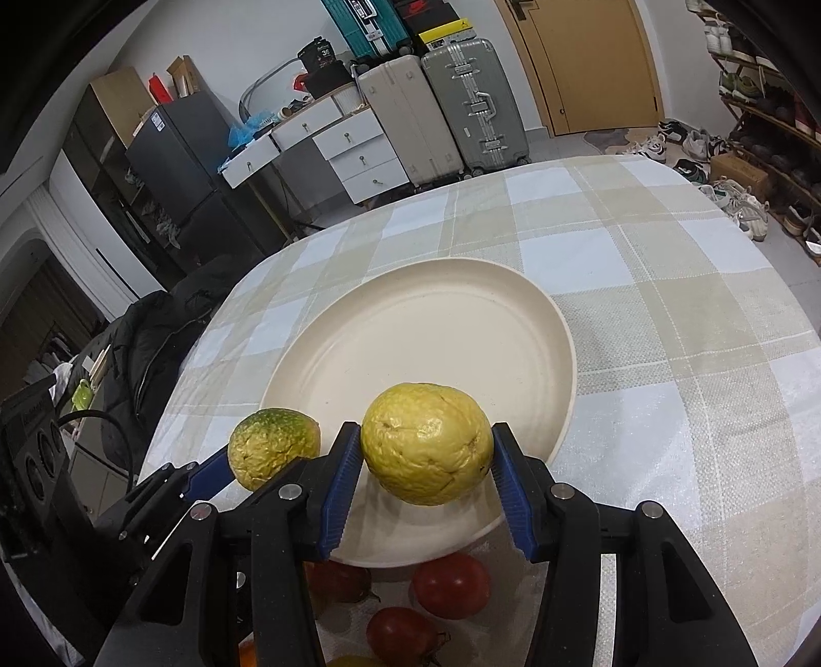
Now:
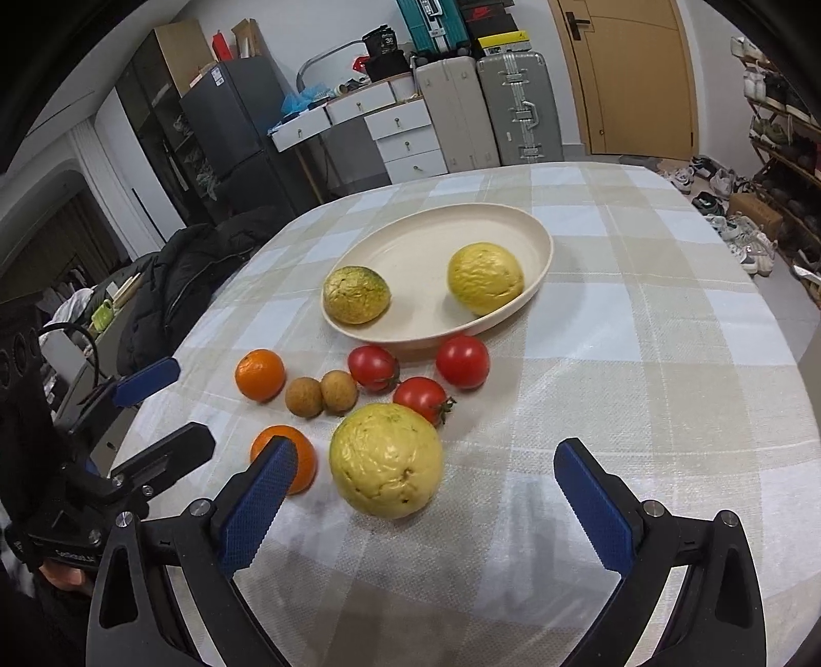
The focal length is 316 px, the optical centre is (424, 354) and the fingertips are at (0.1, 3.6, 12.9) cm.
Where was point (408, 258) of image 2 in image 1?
[362, 353]
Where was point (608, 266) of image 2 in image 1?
[648, 347]
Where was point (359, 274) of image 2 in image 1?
[265, 435]
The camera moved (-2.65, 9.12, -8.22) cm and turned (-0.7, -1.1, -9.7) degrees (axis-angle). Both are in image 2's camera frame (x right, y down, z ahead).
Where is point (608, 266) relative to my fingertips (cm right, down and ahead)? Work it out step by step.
Same point in image 1: (648, 347)
Lens distortion: too large to triangulate
Depth ≈ 22.8 cm
Right of the camera ≈ 15.7 cm
Down from the camera ≈ -7.5 cm
From the fingertips = (right, down, depth) − fingertips = (15.7, -7.5, 22.8) − (0.1, 3.6, 12.9) = (15.6, -11.1, 9.9) cm
Between the fingers? no
